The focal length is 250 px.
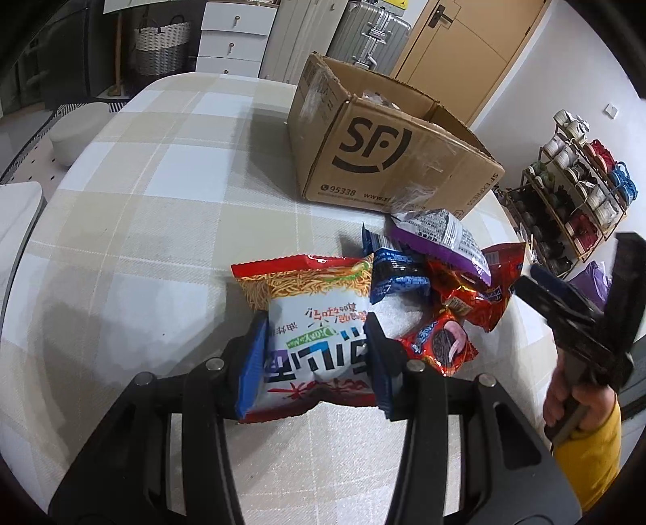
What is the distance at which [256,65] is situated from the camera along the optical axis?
3.313 ft

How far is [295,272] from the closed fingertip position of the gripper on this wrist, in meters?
0.028

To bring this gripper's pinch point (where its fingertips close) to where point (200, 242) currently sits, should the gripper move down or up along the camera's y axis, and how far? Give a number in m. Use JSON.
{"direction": "up", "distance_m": 0.043}

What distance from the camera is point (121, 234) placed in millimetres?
151

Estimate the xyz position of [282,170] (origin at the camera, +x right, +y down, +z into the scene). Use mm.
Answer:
(-36, -86, 245)

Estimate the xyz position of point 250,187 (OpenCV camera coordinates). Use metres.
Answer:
(-0.062, -0.061, 0.218)

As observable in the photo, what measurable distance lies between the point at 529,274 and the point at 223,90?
61.1 cm

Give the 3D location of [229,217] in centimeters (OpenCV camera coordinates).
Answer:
(-7.2, -2.9, 19.3)

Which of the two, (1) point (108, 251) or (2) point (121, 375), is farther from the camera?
(1) point (108, 251)

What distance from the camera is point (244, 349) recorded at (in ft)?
0.284

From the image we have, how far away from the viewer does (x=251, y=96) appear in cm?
32.3

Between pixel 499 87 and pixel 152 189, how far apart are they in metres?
2.700

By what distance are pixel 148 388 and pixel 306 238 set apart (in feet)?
0.538

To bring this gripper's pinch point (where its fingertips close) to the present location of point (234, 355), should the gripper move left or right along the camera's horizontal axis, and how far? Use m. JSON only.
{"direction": "left", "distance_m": 0.030}

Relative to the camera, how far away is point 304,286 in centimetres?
12.4

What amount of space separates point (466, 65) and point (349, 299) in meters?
2.370

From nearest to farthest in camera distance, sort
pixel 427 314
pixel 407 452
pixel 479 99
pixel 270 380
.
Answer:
pixel 407 452, pixel 270 380, pixel 427 314, pixel 479 99

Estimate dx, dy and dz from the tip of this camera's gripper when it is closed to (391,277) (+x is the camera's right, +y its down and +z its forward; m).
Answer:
(0.056, -0.017, 0.049)

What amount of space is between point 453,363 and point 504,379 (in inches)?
4.93

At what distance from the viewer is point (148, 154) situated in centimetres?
20.1

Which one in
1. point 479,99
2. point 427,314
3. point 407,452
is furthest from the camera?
point 479,99

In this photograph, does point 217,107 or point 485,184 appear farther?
point 217,107

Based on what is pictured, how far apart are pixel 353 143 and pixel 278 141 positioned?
135 millimetres

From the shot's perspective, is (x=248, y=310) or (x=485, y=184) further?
(x=485, y=184)

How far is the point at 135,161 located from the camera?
19.2 centimetres

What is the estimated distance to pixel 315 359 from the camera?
0.317ft

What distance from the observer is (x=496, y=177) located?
208 millimetres
